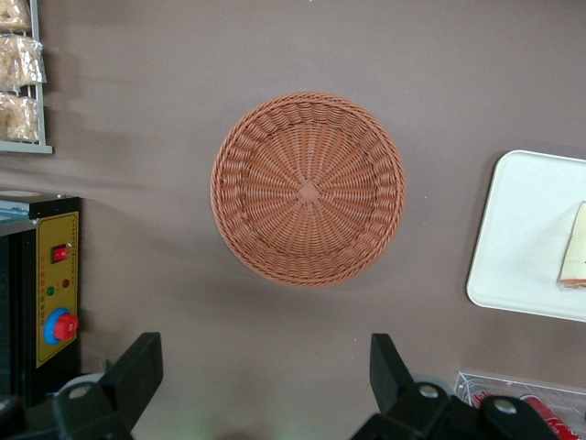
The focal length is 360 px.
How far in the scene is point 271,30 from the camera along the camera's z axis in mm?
550

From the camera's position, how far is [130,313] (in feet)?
2.075

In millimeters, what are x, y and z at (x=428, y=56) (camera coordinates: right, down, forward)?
(206, -262, 550)

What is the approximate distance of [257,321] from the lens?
0.628 meters

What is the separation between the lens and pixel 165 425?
2.188ft

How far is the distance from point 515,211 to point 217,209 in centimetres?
48.3

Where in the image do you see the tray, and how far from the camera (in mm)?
[522,238], 590 mm

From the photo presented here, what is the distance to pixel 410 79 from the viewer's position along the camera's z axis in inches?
21.88

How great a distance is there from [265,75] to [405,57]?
0.221 meters

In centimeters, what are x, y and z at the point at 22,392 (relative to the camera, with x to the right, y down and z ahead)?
(-40.4, 24.9, 52.5)

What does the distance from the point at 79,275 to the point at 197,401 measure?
314mm

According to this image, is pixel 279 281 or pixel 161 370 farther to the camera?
pixel 279 281

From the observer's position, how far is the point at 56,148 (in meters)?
0.588

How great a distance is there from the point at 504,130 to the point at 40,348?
80.1cm

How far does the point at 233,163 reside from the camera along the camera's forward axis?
0.550m

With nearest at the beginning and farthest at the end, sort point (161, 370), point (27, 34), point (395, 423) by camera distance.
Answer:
point (395, 423), point (161, 370), point (27, 34)

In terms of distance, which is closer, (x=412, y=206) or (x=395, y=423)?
(x=395, y=423)

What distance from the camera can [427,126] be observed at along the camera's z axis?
566 mm

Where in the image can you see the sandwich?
(575, 252)
